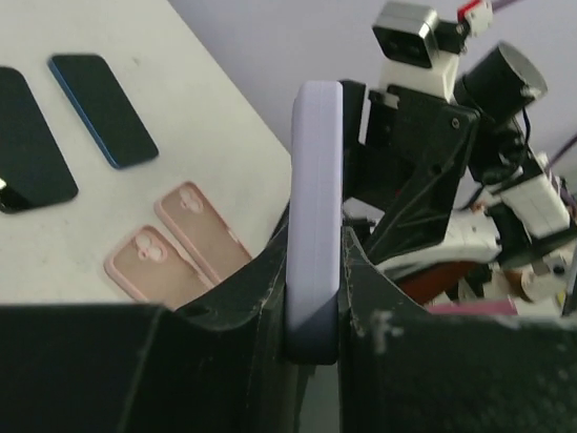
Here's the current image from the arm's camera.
Guess the length of the black phone at (85, 76). Round it. 15 cm.
